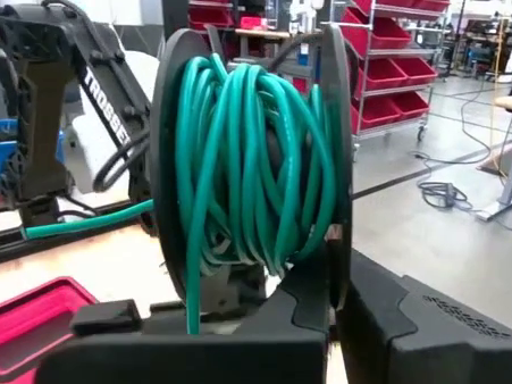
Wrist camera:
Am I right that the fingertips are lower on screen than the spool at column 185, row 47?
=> Yes
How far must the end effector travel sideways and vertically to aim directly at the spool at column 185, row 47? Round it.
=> Left: 4 centimeters; up: 6 centimeters
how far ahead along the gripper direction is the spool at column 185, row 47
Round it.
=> 1 centimeter
